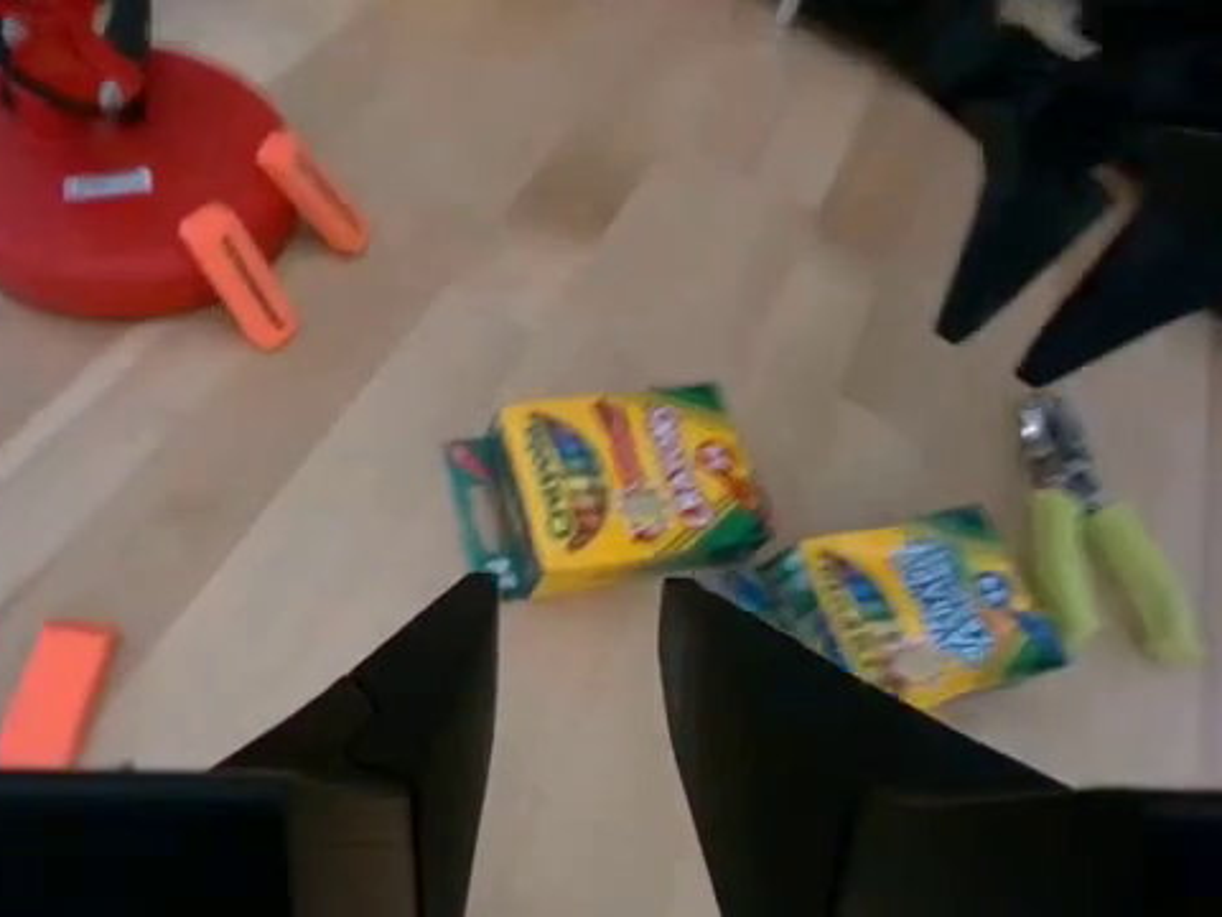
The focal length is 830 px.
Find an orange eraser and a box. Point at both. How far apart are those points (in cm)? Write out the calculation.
Orange eraser: pixel (47, 714), depth: about 25.3 cm
Box: pixel (607, 492), depth: about 31.2 cm
Offset in the image plane: about 19.2 cm
Depth offset = 31.2 - 25.3 = 5.9 cm
Distance = sqrt(offset in the image plane^2 + depth offset^2) = sqrt(19.2^2 + 5.9^2) = 20.1 cm
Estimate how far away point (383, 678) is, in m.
0.074
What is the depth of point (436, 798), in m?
0.064
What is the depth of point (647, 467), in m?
0.321
